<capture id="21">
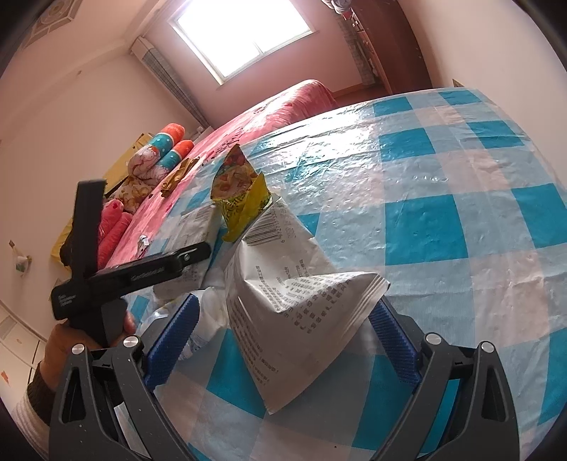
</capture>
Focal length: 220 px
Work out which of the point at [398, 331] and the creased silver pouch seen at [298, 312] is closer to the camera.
The point at [398, 331]
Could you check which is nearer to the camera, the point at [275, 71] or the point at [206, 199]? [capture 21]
The point at [206, 199]
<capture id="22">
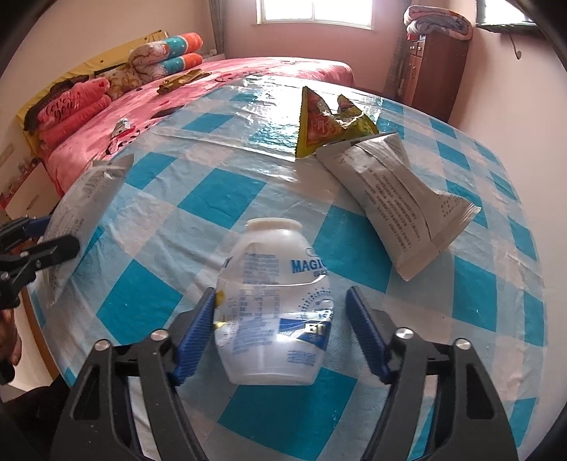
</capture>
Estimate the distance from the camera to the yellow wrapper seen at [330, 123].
18.2 centimetres
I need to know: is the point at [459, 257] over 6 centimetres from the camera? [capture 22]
Yes
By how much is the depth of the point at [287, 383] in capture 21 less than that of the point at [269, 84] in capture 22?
26.3 centimetres
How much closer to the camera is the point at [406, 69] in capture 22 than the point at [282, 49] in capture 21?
39.1 centimetres
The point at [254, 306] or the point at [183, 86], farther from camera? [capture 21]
The point at [183, 86]
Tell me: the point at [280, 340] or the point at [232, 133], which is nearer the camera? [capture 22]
The point at [280, 340]
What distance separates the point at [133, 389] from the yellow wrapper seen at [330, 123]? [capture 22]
25.8 centimetres
